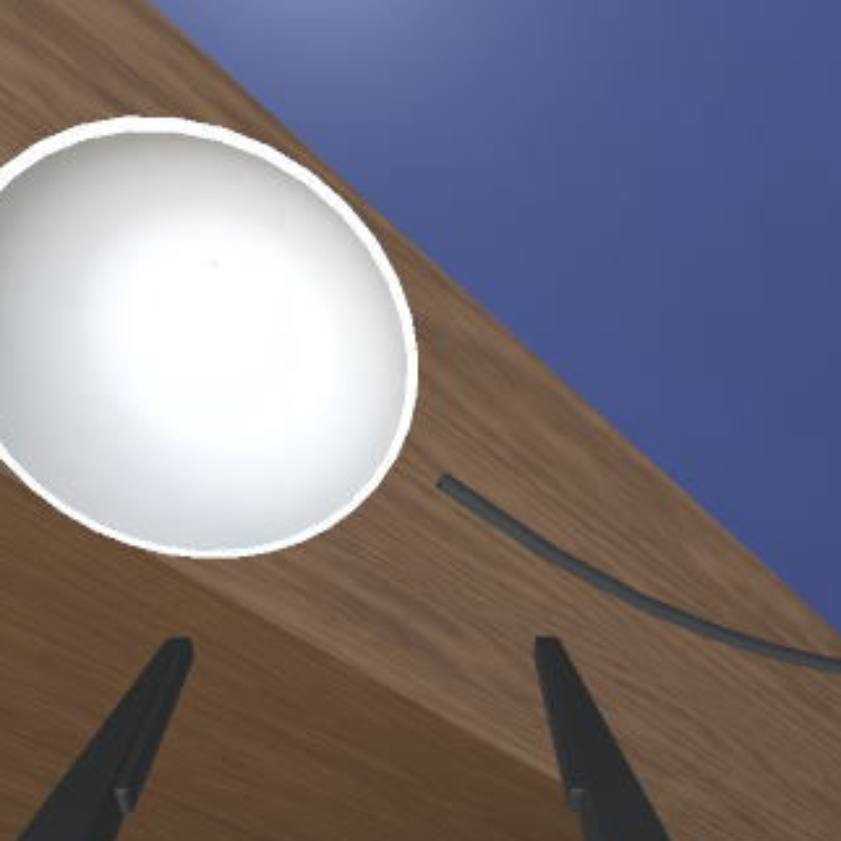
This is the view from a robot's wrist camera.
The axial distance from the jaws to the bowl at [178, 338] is 9.9 cm.
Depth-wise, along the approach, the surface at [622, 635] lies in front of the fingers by 11.3 cm.
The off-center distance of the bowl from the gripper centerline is 6.3 cm to the left.
